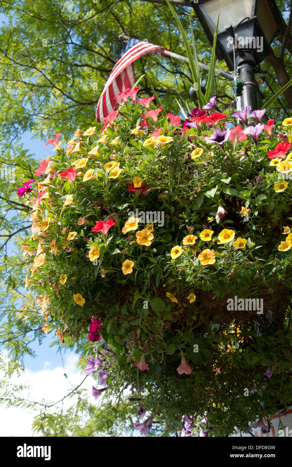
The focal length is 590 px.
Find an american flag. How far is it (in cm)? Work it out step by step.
Position in the image: (123, 74)
Endpoints: (96, 118), (143, 41)
Apparent size = sqrt((143 - 96)^2 + (118 - 41)^2) = 90 px
Physical size: about 50.0 cm
Distance from the camera = focal length * physical size / apparent size = 590 * 50.0 / 90 = 327.8 cm
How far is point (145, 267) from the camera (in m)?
1.740
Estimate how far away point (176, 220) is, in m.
1.795
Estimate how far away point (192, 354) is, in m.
1.869
